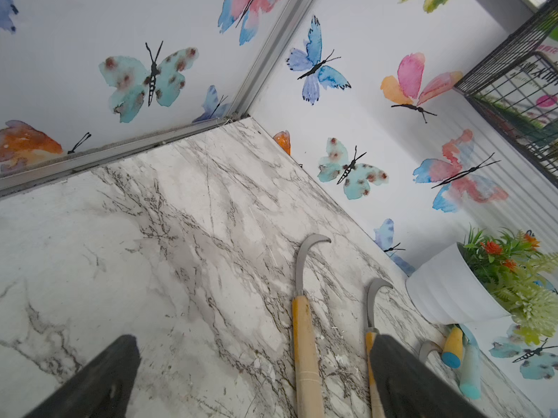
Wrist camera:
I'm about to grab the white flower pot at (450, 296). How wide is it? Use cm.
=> 11.3
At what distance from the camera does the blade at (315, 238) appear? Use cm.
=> 39.8
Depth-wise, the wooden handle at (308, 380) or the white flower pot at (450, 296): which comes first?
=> wooden handle
